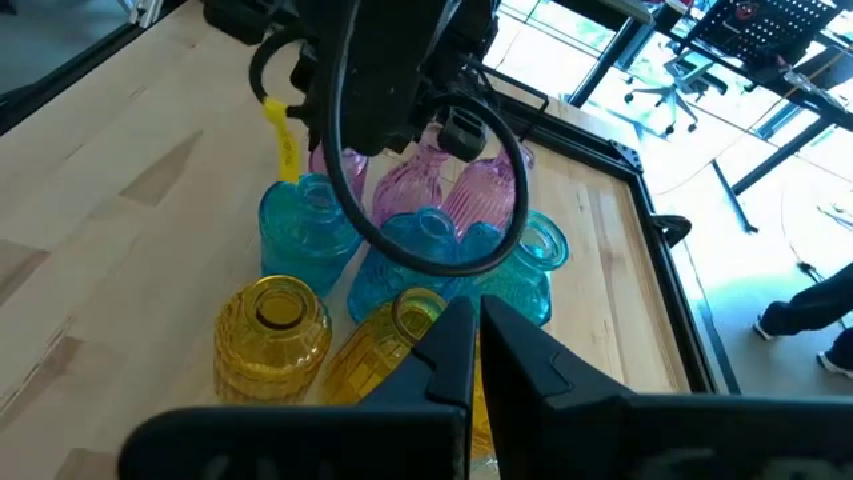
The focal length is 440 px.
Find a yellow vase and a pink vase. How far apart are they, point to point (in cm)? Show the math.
Yellow vase: at (273, 326), depth ≈ 21.4 cm
Pink vase: at (407, 192), depth ≈ 36.2 cm
Offset across the image ≈ 10.0 cm
Depth offset = 36.2 − 21.4 = 14.8 cm
Distance = √(offset across the image² + depth offset²) = √(10.0² + 14.8²) = 17.9 cm
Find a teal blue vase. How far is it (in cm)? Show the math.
Position in the image: (309, 235)
Edge pixels: (259, 213), (356, 248)
Size in pixels = √((356 − 259)² + (248 − 213)²) = 103 px
Actual size ≈ 6.5 cm
Distance = focal length × actual size ÷ size in pixels = 440 × 6.5 ÷ 103 = 27.8 cm
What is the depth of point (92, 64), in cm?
45.1
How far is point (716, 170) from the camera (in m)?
3.243
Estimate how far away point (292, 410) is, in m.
0.036
